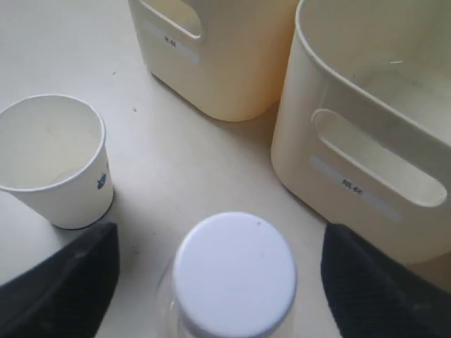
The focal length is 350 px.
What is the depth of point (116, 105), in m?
0.343
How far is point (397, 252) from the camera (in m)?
0.248
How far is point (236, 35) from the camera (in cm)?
24.0
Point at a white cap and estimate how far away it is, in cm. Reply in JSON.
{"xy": [234, 275], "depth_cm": 10.4}
